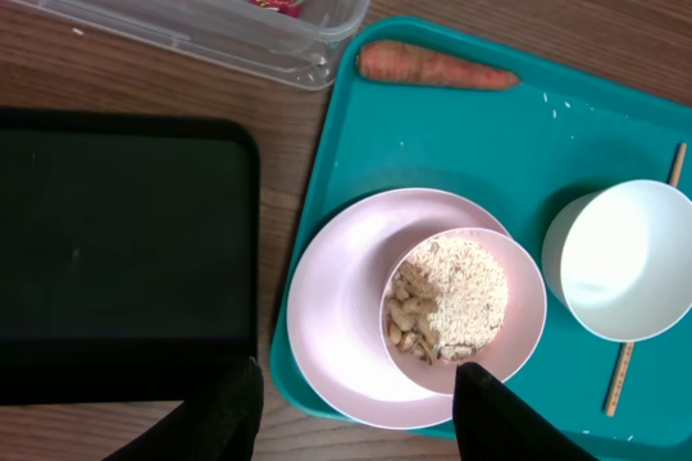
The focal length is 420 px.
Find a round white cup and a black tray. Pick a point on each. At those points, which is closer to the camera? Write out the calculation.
Round white cup: at (624, 254), depth ~ 34.2 cm
Black tray: at (104, 202), depth ~ 29.1 cm
Comparison: 29.1 < 34.2
Closer: black tray
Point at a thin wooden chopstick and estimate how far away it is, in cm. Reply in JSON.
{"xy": [624, 357], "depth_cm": 35.8}
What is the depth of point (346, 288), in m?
0.31
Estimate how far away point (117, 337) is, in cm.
30.3
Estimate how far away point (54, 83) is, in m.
0.28
